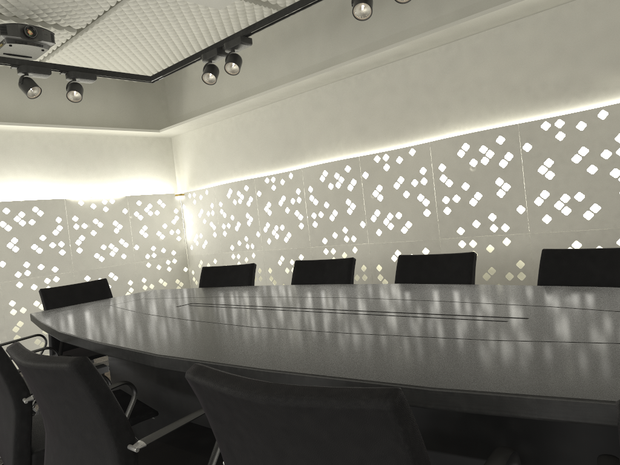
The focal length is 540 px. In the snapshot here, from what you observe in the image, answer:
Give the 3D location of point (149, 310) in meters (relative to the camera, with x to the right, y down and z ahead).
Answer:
(-0.72, 0.35, 2.42)

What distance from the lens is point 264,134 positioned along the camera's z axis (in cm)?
475

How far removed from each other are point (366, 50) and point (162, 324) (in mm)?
2728

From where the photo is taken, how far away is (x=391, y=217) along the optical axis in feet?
12.9

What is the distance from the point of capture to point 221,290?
9.47 feet

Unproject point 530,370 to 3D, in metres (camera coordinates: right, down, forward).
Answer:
(0.41, 0.26, 1.01)

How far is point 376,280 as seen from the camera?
3976mm

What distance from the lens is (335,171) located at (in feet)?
13.5

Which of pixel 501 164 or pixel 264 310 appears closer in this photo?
pixel 264 310

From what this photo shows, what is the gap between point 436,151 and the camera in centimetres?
354

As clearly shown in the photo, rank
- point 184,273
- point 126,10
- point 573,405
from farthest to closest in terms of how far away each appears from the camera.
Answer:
point 184,273 → point 126,10 → point 573,405

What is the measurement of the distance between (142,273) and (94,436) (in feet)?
13.9

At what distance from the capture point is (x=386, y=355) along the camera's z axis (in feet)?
4.04

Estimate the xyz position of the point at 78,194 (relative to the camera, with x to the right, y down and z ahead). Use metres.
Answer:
(-2.15, -0.36, 4.99)

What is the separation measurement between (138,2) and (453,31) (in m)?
2.00

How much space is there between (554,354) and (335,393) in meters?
0.59

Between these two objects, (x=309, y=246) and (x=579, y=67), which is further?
(x=309, y=246)

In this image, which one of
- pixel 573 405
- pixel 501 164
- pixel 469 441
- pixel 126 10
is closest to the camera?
pixel 573 405

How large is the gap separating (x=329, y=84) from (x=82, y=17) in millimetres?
1804

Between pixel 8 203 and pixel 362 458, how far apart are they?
4498 millimetres

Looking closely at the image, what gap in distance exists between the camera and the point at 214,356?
4.62 feet

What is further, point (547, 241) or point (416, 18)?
point (416, 18)

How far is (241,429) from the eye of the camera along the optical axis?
2.86ft
